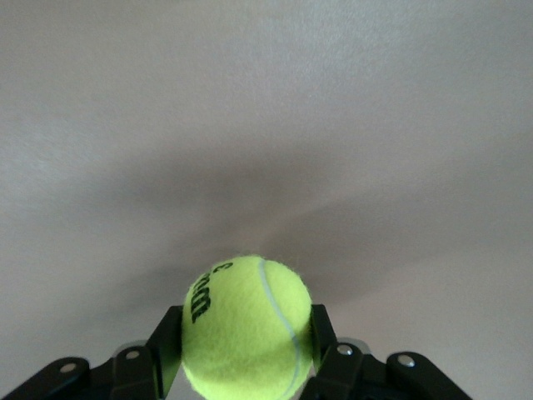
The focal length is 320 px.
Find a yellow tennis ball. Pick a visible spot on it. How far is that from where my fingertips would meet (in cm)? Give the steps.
Where the fingertips would meet: at (247, 318), depth ~ 16.4 cm
Yellow tennis ball: at (246, 347), depth ~ 12.2 cm
Forward = object depth - fingertip depth = 12.2 - 16.4 = -4.2 cm
Right of the fingertips ~ 0.3 cm
Down from the fingertips ~ -0.4 cm
Straight-line distance = sqrt(forward**2 + right**2 + down**2) = sqrt((-4.2)**2 + 0.3**2 + (-0.4)**2) = 4.2 cm
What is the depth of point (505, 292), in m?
0.213
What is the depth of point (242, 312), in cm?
12.8
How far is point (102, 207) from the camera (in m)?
0.199
